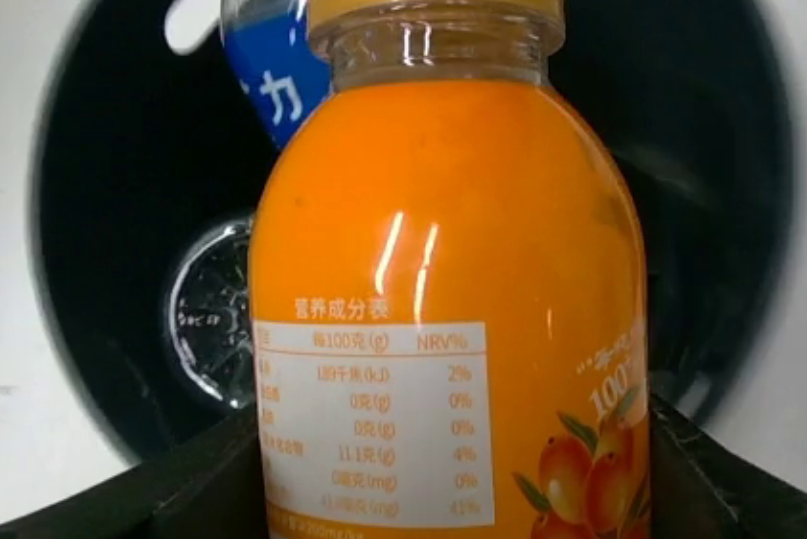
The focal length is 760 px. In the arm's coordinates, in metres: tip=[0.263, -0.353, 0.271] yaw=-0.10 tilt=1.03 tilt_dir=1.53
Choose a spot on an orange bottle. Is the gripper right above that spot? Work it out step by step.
Orange bottle: pixel (447, 277)
Spot straight below the gripper: (468, 408)
Offset right in the image ≈ 0.006 m, ignoring height (the point only appears left of the landing spot because of the viewpoint)
Offset up in the image ≈ 0.015 m
Image right, in the arm's axes = (cos(yaw), sin(yaw)) = (cos(-0.10), sin(-0.10)) = (0.995, -0.100)
Image up, in the arm's axes = (-sin(yaw), cos(yaw)) = (0.100, 0.995)
Move = offset right × image right + offset up × image up = 0.006 × (0.995, -0.100) + 0.015 × (0.100, 0.995) = (0.007, 0.014) m
Target = tip + move = (0.263, -0.353) + (0.007, 0.014) = (0.270, -0.339) m
Length of the move = √(0.007² + 0.014²) = 0.016 m
Lined up (within 0.02 m)? 0.016 < 0.02, so yes
